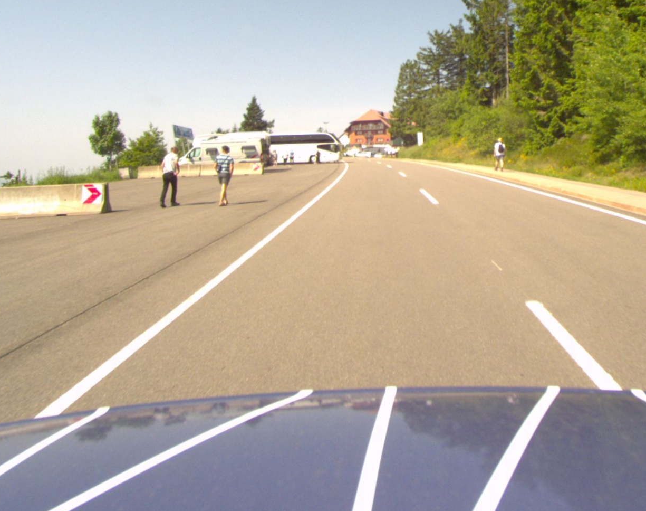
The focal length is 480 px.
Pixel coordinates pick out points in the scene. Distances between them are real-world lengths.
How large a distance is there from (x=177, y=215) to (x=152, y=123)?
1518 inches

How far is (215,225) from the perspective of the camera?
11.4 m

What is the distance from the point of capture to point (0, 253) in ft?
31.5

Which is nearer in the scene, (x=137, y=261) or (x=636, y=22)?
(x=137, y=261)

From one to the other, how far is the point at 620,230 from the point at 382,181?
14.4 meters

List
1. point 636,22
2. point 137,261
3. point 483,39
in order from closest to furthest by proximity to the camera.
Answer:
point 137,261, point 636,22, point 483,39

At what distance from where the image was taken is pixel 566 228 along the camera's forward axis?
28.1 feet

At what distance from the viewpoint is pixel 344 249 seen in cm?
802

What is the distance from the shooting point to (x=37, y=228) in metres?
12.6

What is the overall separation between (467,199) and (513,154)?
67.7ft

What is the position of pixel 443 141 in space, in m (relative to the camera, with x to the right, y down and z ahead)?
(15.08, -13.94, 56.92)

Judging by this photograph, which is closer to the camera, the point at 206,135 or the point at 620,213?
the point at 620,213

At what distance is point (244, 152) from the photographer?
34.4 metres

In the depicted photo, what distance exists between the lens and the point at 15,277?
770 centimetres

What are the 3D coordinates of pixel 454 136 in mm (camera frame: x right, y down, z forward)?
(15083, -13248, 51756)

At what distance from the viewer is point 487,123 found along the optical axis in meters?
34.6

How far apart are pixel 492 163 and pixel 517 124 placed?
595 centimetres

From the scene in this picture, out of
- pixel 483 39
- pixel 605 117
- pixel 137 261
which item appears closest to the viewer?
pixel 137 261

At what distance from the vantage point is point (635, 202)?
10.9 metres

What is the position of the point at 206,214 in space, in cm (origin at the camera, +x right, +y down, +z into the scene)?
(-298, -115, 1337)

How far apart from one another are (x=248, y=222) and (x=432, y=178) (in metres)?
12.9

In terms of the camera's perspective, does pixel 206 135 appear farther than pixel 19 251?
Yes

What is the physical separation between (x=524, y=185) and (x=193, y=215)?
11.2 metres
